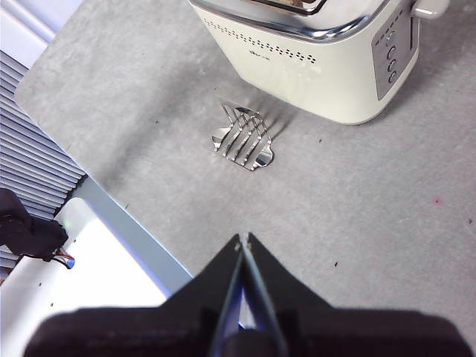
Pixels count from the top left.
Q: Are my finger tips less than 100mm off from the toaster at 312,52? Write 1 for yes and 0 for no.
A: 0
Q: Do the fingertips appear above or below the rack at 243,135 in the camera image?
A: below
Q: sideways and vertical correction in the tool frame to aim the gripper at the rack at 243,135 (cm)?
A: 0.1cm to the left, 5.3cm down
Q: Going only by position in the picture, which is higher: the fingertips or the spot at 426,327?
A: the fingertips
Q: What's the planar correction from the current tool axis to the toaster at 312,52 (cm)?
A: 6.5cm to the right, 6.7cm up
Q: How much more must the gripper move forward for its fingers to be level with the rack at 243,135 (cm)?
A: 39.5cm
